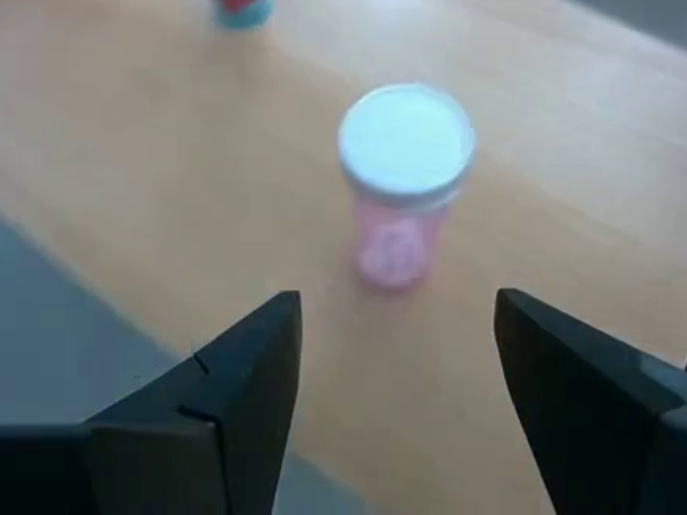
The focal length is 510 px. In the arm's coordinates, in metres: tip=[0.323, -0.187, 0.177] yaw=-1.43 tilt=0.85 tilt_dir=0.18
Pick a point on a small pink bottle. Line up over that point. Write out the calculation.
Small pink bottle: at (405, 138)
Going straight down, the gripper lands at: (406, 363)
Offset right in the picture ≈ -0.001 m
Offset up in the picture ≈ 0.028 m
Picture right, in the arm's axes = (cos(yaw), sin(yaw)) = (cos(-1.43), sin(-1.43)) = (0.140, -0.990)
Picture up, in the arm's axes = (-sin(yaw), cos(yaw)) = (0.990, 0.140)
Move = offset right · picture right + offset up · picture up = -0.001 · (0.140, -0.990) + 0.028 · (0.990, 0.140) = (0.028, 0.005) m
Target = tip + move = (0.323, -0.187) + (0.028, 0.005) = (0.351, -0.182) m
Length of the move = √(0.028² + 0.005²) = 0.028 m
Already lined up (within 0.02 m)? 0.028 ≥ 0.02, so no
